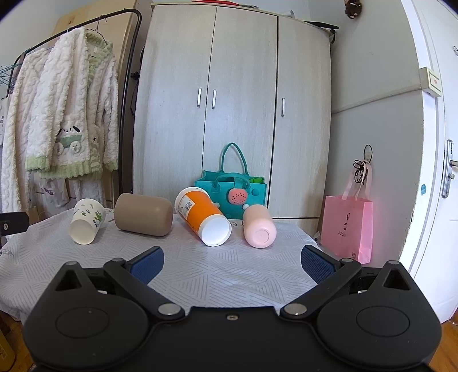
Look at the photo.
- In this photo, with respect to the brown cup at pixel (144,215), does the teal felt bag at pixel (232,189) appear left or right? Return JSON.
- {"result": "right"}
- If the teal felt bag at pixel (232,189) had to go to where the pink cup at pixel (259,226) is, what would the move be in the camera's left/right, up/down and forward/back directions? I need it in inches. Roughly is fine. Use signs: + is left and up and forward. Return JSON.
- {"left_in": -2, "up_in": -3, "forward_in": -19}
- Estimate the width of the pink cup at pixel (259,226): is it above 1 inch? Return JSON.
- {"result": true}
